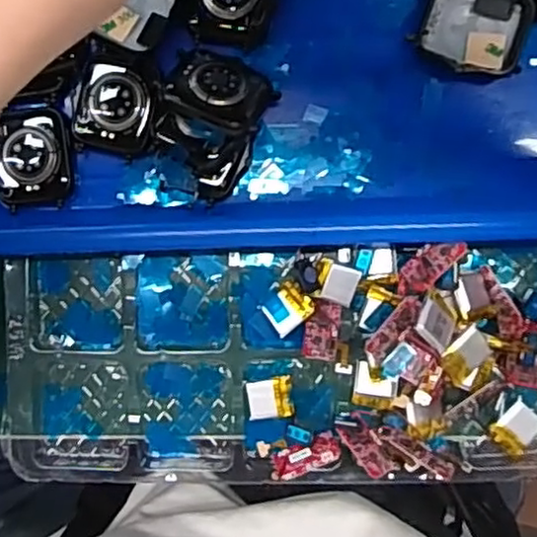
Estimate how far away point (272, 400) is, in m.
0.310
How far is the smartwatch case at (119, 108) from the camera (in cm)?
29.2
